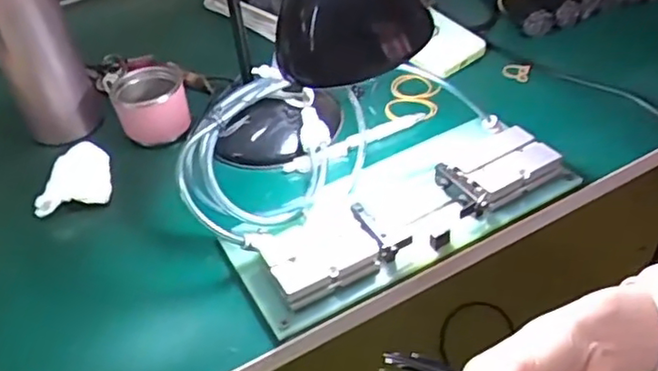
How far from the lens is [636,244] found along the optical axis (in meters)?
1.442

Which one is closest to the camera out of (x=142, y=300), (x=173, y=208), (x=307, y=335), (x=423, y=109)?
(x=307, y=335)

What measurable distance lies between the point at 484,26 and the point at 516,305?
74.4 cm

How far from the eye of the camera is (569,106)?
2.107 feet

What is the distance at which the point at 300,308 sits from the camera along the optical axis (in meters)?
0.462

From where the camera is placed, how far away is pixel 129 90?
653 mm

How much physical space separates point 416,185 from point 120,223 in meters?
0.262

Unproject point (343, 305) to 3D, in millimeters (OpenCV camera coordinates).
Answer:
(11, 87, 470)

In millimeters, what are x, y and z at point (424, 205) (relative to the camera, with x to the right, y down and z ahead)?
(78, 16, 528)

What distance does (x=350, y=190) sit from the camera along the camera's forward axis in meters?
0.538

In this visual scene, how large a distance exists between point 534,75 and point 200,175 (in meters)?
0.362

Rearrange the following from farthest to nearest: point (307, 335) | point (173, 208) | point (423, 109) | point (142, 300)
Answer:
point (423, 109) > point (173, 208) > point (142, 300) > point (307, 335)

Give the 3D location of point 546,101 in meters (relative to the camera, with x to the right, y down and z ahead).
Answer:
(0.218, -0.084, 0.650)

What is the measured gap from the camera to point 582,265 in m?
1.347

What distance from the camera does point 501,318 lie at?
131.4 cm

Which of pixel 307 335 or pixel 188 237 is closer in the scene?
pixel 307 335

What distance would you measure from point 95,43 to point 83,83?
1.125 ft

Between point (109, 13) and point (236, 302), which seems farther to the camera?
point (109, 13)

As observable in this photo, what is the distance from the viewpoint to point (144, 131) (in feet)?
2.062

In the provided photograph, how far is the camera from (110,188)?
23.44 inches

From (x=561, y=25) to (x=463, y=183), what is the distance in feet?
1.047

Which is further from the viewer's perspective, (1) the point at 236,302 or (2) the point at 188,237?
(2) the point at 188,237
